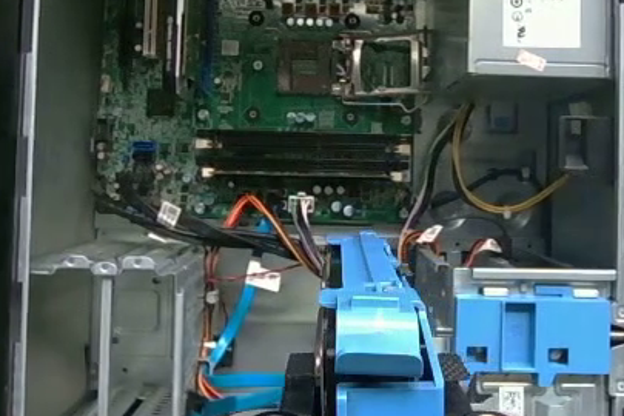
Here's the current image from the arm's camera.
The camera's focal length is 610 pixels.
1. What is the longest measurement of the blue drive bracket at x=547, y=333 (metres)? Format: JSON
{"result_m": 0.081}
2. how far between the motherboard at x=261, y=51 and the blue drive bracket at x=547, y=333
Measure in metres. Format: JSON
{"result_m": 0.285}
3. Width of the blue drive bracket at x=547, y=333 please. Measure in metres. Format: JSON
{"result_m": 0.041}
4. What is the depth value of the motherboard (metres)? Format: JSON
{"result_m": 0.473}
